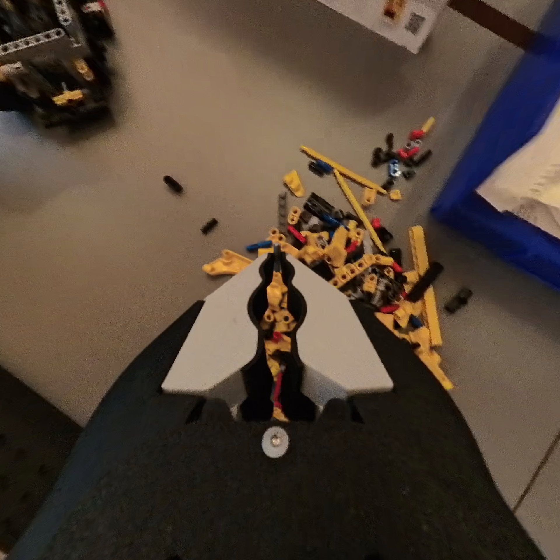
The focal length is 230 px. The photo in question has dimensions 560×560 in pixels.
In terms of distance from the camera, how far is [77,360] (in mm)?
210

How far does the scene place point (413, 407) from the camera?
0.195 ft

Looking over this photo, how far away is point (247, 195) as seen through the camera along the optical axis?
21.6cm

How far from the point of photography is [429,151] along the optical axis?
0.208m

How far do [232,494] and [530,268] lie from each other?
0.241 m

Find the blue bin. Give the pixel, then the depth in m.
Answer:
(500, 194), 0.147 m

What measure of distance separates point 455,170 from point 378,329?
8.14 inches

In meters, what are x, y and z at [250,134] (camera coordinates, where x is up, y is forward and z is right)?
(0.135, 0.219, -0.027)

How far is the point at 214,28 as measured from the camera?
22.4 cm

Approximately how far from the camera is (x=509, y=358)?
0.202 m

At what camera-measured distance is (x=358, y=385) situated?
0.064 meters

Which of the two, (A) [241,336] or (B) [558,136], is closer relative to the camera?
(A) [241,336]

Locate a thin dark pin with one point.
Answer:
(276,251)

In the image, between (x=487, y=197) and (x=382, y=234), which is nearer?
(x=487, y=197)

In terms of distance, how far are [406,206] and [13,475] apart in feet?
1.286

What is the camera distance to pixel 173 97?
222 mm

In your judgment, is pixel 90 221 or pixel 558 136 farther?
pixel 90 221

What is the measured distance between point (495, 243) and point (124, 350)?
313mm

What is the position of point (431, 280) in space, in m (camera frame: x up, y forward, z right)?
(0.000, 0.193, 0.125)
